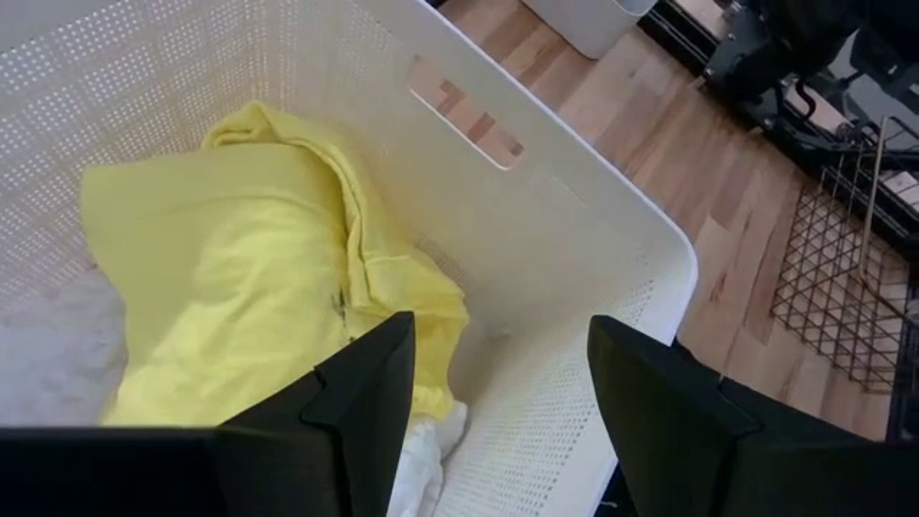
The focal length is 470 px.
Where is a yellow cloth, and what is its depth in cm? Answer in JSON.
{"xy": [246, 273], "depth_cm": 22.8}
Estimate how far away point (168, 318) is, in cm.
22.4
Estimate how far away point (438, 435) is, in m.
0.293
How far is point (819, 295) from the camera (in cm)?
59.5
